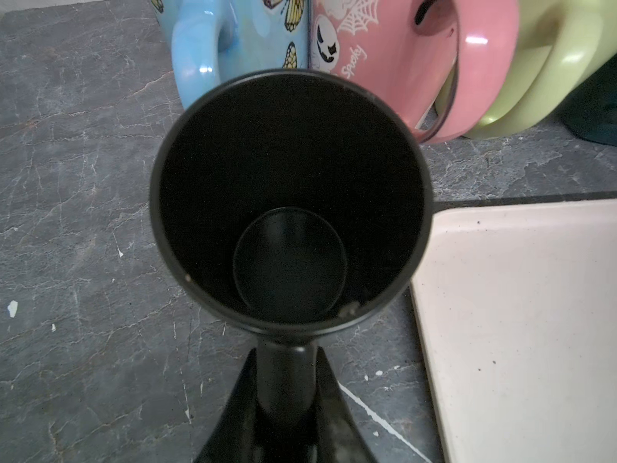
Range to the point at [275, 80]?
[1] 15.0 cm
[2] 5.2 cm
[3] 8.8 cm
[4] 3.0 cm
3

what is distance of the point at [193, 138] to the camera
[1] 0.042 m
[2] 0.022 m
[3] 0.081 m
3

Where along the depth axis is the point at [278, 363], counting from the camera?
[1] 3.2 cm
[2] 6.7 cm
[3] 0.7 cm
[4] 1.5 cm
2

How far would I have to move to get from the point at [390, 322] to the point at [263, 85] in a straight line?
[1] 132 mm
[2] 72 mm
1

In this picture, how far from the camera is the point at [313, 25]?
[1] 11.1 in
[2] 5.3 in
2

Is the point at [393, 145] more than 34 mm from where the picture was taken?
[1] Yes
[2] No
1

